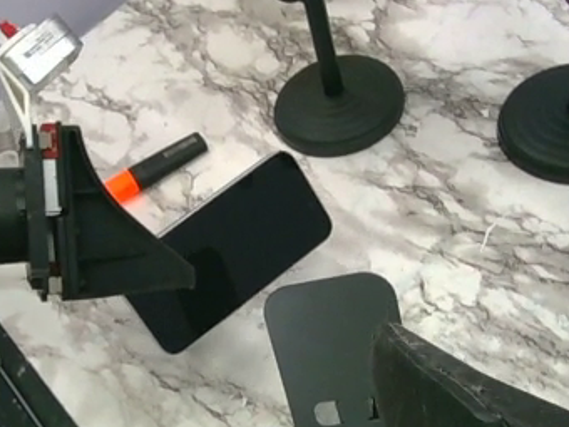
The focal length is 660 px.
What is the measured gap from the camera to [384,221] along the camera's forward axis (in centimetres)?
51.2

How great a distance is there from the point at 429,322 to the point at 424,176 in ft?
0.420

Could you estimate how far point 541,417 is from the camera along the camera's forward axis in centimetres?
9.2

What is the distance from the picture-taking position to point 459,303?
45.6 centimetres

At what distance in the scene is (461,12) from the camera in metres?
0.638

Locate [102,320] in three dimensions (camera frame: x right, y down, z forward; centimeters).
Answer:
(-14.6, 8.6, 51.3)

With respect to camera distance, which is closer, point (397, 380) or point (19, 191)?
point (397, 380)

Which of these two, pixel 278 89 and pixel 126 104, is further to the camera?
pixel 126 104

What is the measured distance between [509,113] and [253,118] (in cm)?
21.9

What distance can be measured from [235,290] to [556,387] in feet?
0.669

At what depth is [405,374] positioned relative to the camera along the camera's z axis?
0.411 ft

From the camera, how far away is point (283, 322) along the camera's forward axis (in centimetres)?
34.1

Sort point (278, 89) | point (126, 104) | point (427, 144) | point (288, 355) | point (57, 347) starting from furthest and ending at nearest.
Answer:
1. point (126, 104)
2. point (278, 89)
3. point (427, 144)
4. point (57, 347)
5. point (288, 355)

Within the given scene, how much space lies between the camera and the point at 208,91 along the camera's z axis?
25.87 inches

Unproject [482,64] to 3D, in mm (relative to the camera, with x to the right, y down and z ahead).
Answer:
(167, -126, 590)

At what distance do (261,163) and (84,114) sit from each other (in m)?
0.326

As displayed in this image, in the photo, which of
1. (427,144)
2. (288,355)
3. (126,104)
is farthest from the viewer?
(126,104)

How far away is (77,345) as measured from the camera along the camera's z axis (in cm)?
50.4

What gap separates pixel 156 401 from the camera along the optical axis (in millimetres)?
458

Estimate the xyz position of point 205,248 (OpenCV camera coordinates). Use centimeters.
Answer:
(-5.2, 2.3, 42.3)

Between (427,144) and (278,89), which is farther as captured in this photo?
(278,89)

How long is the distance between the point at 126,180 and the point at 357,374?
319mm

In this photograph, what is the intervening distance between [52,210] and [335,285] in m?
0.159
